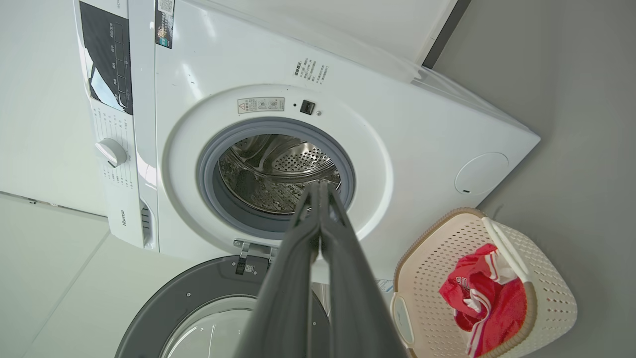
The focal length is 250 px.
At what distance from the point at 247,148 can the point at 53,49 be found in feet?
2.504

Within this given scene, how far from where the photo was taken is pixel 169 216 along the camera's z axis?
549 millimetres

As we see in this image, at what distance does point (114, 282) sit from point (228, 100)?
1.183 m

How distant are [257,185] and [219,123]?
0.460m

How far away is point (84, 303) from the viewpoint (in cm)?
98.8

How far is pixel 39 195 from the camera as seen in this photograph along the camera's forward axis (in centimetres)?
118.8

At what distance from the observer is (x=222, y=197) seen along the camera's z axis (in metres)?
0.582

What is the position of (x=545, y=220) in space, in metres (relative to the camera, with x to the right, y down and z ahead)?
(0.437, 0.085, 0.452)

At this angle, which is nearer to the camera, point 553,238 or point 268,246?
point 553,238

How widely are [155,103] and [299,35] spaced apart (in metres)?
0.259

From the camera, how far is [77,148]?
3.403ft

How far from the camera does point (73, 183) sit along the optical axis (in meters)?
1.145

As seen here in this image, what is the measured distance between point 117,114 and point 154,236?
31.3cm

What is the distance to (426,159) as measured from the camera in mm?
479

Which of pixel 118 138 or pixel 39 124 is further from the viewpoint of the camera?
pixel 39 124

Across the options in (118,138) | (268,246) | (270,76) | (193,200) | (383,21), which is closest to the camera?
(270,76)

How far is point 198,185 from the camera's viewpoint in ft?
1.721

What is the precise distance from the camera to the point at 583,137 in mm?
422

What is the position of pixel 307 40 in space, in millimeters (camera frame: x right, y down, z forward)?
(-12, -205, 369)

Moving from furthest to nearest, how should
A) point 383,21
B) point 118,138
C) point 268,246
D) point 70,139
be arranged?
1. point 70,139
2. point 383,21
3. point 268,246
4. point 118,138

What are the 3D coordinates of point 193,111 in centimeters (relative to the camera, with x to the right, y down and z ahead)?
(-20.7, -11.0, 41.4)

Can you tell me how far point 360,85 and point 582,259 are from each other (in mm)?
465

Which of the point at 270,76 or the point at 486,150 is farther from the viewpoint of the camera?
the point at 486,150
